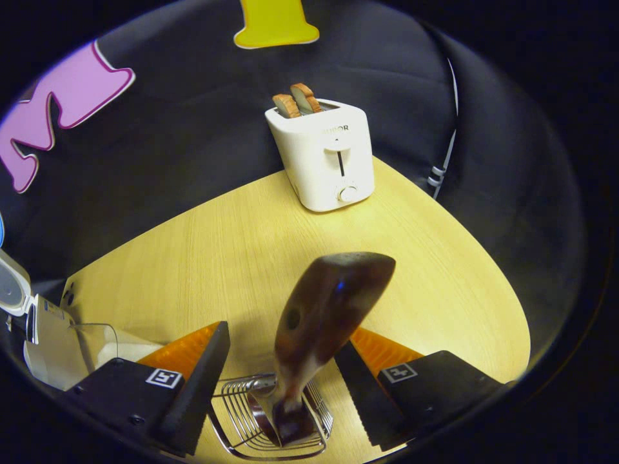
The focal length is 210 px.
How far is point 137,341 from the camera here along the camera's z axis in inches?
7.08

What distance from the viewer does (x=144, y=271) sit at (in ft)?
1.058

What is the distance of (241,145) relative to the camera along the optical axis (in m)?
0.375

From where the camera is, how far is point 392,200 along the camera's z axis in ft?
1.079

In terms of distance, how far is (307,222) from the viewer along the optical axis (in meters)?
0.338

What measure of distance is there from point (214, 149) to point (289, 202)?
0.192 meters

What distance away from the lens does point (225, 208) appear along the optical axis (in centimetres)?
41.0

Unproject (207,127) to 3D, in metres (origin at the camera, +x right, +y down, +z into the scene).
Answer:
(-0.175, -0.222, 0.302)

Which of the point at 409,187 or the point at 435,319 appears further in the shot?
the point at 409,187

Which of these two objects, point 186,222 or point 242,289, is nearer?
point 242,289

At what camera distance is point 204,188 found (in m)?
0.412

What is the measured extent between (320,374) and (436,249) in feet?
0.743

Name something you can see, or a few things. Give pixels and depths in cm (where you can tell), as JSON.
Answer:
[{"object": "white toaster", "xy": [326, 154], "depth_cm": 25.3}, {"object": "wire chopstick holder", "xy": [242, 428]}, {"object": "wooden spoon", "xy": [329, 309]}, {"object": "wooden table", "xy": [216, 258], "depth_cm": 31.7}]

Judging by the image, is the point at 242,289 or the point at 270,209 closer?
the point at 242,289

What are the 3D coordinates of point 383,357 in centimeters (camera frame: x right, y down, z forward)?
(4.5, 7.5, 8.9)

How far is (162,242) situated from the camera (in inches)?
14.74

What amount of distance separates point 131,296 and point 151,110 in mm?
403

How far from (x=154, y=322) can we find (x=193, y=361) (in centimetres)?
26.7
